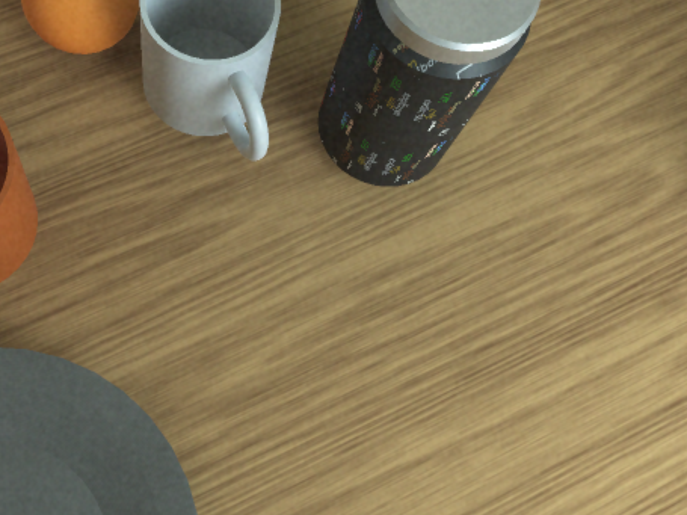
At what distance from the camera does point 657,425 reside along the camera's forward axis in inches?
19.84

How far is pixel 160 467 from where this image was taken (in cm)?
42.8

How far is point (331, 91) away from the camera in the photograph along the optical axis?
18.69 inches

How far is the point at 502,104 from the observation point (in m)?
0.548

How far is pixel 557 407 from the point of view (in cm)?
49.6

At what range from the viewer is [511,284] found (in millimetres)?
513

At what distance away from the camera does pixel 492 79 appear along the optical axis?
0.412 meters

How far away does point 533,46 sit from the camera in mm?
565

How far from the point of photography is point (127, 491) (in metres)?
0.428
